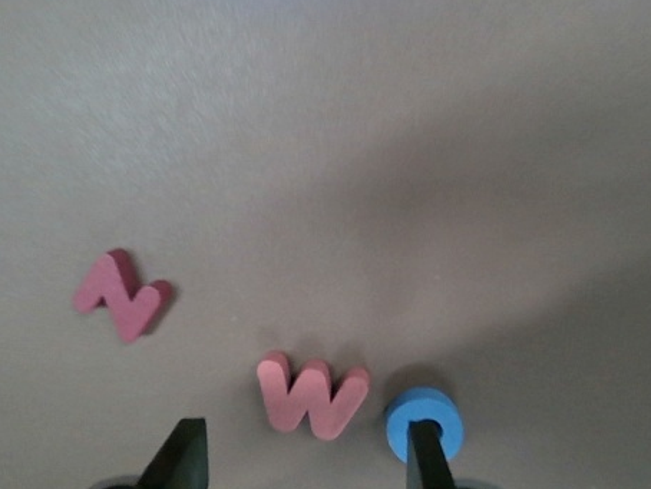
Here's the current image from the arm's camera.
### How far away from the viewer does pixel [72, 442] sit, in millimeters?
~201 mm

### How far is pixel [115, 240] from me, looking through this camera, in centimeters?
~18.3 cm

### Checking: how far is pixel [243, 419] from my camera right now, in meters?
~0.192 m

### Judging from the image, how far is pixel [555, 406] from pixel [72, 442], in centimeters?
~16.9 cm

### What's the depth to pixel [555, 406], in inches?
~7.0 in

